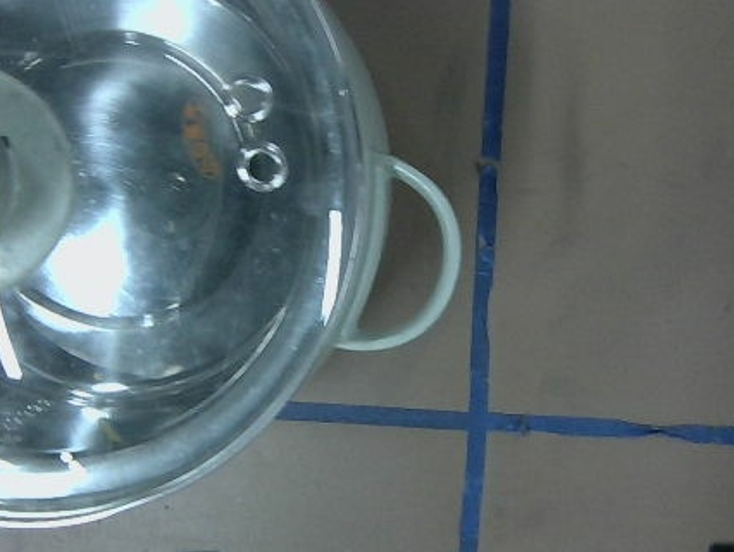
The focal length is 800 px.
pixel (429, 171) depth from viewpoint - 40 centimeters
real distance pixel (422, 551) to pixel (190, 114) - 25 centimeters
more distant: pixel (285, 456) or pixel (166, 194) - Pixel (285, 456)
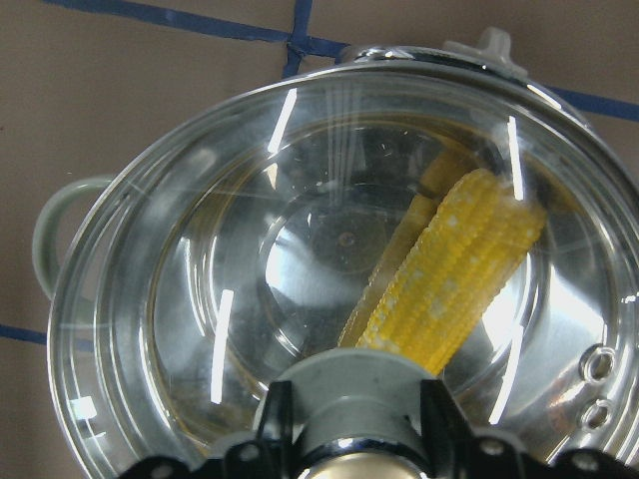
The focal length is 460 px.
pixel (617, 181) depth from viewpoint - 18 centimeters
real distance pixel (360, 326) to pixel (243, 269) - 8 centimeters
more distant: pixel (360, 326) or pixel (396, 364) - Pixel (360, 326)
